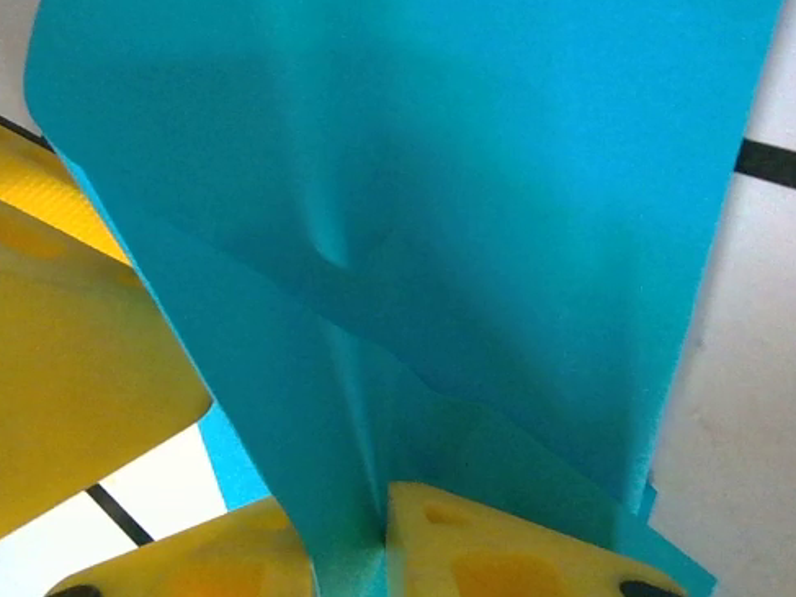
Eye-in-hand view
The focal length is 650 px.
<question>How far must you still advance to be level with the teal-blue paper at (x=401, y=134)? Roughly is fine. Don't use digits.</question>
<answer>three centimetres</answer>
